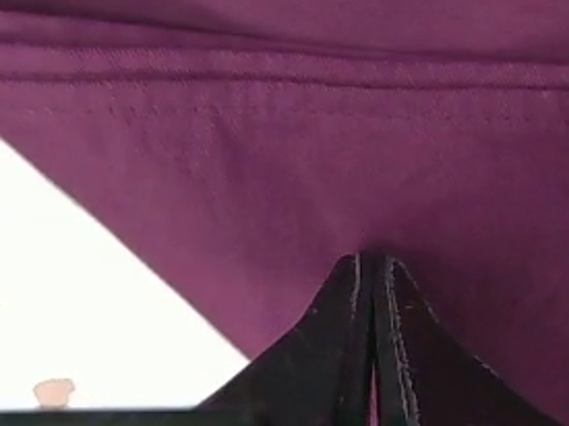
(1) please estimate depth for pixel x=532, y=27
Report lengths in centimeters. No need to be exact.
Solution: 14
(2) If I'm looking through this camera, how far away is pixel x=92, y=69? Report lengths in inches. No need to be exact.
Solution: 6
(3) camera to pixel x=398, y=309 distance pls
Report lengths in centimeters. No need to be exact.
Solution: 11
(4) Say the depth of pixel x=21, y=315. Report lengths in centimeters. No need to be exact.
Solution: 22
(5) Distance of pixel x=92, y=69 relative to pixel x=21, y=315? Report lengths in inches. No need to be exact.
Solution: 3
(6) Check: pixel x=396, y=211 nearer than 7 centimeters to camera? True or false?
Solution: False.
